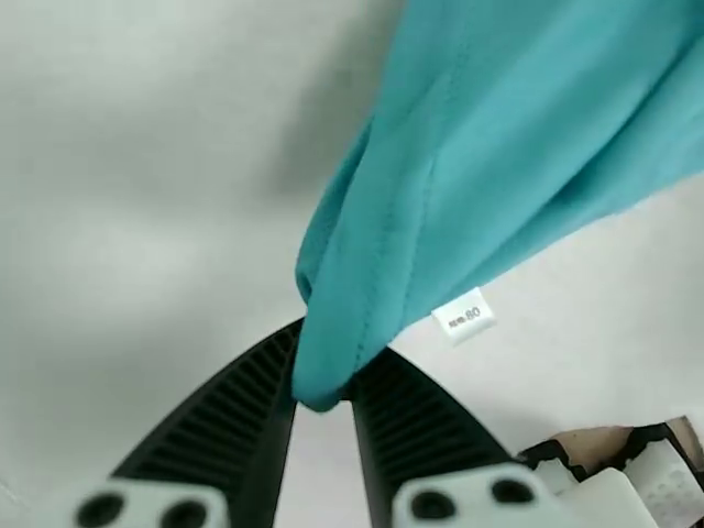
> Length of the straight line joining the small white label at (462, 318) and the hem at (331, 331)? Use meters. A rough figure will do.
0.10 meters
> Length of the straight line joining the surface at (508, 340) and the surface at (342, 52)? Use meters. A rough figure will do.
0.13 meters
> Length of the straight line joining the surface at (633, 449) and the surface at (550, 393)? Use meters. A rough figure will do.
0.07 meters
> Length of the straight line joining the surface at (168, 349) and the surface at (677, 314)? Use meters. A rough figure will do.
0.21 meters
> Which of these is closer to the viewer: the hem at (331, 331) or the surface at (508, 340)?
The hem at (331, 331)
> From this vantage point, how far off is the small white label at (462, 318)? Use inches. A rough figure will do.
8 inches
